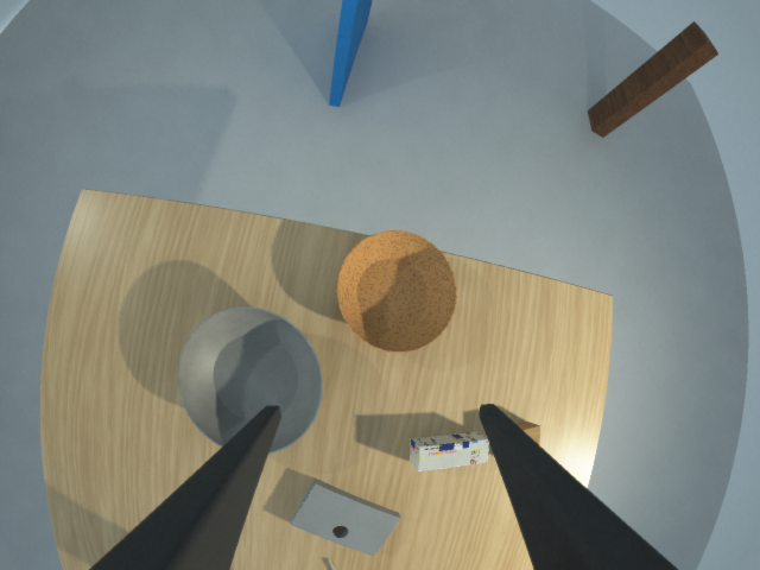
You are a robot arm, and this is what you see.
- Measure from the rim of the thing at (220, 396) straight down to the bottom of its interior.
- 3.7 cm
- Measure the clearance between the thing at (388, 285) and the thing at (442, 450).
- 9.7 cm
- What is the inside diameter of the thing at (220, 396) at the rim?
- 13.6 cm
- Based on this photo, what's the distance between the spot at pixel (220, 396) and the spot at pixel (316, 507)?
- 15.3 cm
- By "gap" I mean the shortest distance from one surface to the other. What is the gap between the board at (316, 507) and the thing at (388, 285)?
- 15.6 cm
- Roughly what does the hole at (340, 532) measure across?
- 1.7 cm
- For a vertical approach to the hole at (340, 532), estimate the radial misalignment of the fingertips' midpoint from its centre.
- 18.1 cm
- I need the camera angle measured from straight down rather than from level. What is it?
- 15°
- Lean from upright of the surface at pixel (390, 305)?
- 90°
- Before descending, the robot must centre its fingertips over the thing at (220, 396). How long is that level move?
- 9.1 cm
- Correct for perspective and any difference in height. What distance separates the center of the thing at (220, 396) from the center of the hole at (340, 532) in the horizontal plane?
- 19.1 cm
